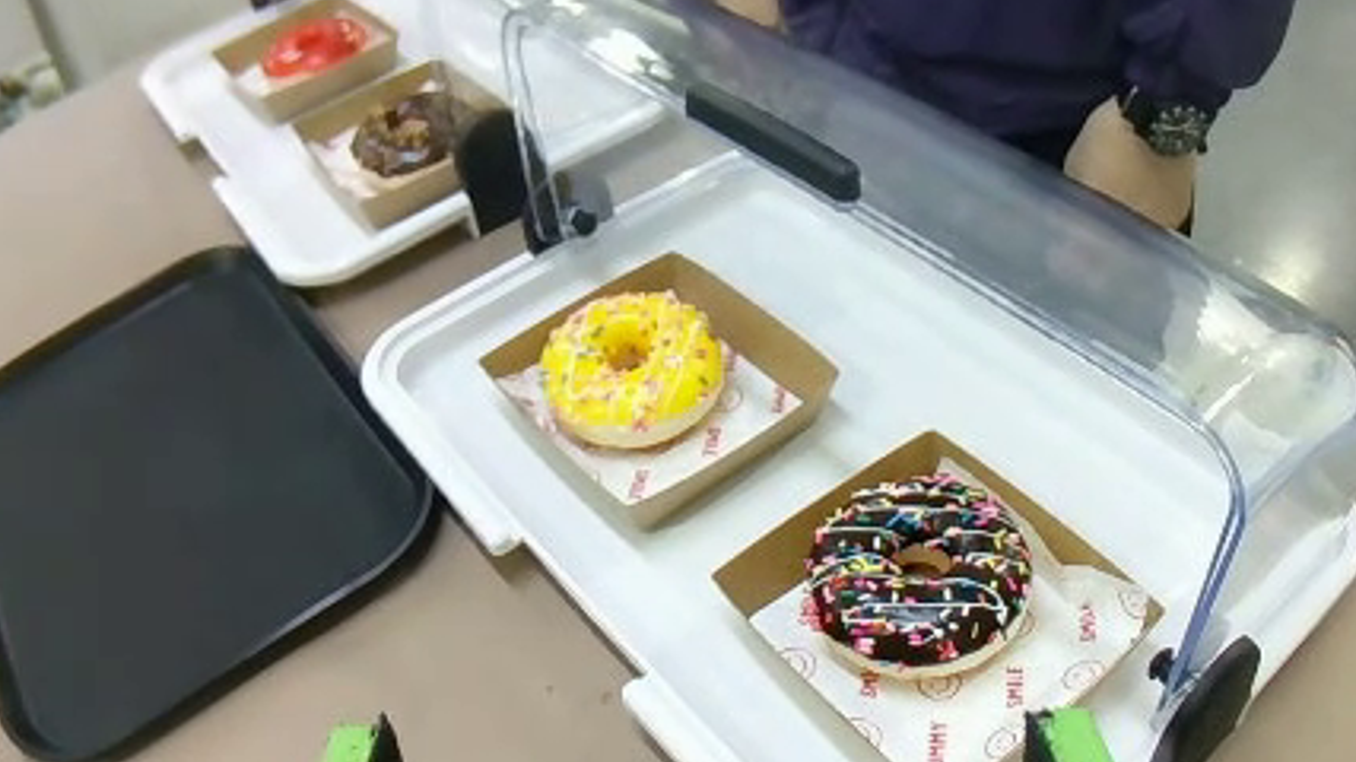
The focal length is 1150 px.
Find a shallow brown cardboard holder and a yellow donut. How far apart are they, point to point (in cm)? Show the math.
Shallow brown cardboard holder: pixel (766, 341), depth ≈ 59.0 cm
Yellow donut: pixel (633, 369), depth ≈ 56.5 cm
Difference in the image plane ≈ 6.7 cm
Depth difference = 59.0 - 56.5 = 2.5 cm
Total distance = √(difference in the image plane² + depth difference²) = √(6.7² + 2.5²) = 7.2 cm
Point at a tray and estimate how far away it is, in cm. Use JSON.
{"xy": [173, 484], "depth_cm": 57.6}
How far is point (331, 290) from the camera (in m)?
0.688
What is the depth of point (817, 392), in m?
0.554
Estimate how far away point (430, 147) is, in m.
0.747
